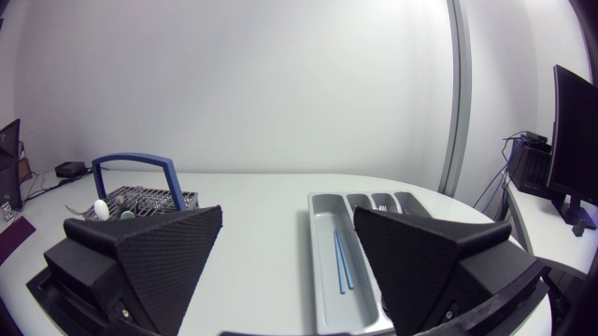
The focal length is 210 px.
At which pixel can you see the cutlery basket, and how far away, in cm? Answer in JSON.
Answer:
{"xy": [154, 198], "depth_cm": 34.6}

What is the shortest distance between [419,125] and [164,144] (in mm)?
1066

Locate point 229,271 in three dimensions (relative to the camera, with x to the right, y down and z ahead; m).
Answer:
(-0.111, 0.207, 0.335)

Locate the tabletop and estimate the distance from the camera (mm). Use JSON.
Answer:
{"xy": [253, 198], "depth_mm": 610}

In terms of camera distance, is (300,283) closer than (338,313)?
No

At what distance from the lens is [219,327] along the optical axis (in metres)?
0.218

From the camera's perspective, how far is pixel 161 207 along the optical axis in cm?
31.2

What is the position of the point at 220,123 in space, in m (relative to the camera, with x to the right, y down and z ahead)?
(-0.263, -0.126, 0.759)

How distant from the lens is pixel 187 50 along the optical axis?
66.7 cm

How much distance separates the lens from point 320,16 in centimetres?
64.2

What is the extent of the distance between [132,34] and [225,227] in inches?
35.54

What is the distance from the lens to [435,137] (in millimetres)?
785

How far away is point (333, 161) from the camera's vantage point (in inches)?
31.96

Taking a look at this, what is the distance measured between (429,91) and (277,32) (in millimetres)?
652

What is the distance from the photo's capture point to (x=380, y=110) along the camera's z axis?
75.2cm

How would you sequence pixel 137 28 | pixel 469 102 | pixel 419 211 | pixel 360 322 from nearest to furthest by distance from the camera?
pixel 360 322
pixel 419 211
pixel 469 102
pixel 137 28

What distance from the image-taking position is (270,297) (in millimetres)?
283

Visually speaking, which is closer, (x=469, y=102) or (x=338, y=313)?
(x=338, y=313)

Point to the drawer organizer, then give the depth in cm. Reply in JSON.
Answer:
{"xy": [315, 245], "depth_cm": 34.3}

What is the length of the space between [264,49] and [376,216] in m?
0.734
